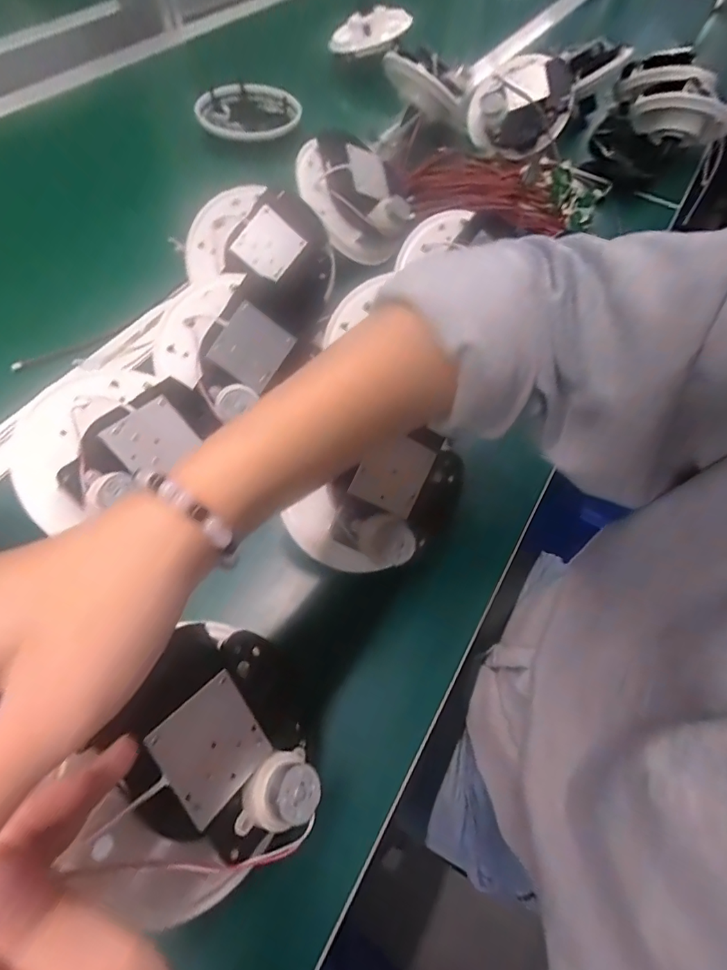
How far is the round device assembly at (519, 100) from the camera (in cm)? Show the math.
Endpoints: (519, 54), (519, 160)
Physical size ~ 13.5 cm
Size in the image = 160 - 54 = 106 px
Focal length ~ 460 px
Distance from the camera = focal length * physical size / size in the image = 460 * 13.5 / 106 = 58.6 cm
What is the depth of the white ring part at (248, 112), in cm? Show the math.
Endpoints: (193, 110), (301, 115)
Physical size ~ 14.3 cm
Size in the image = sqrt((301 - 193)**2 + (115 - 110)**2) = 108 px
Distance from the camera = focal length * physical size / size in the image = 460 * 14.3 / 108 = 60.9 cm
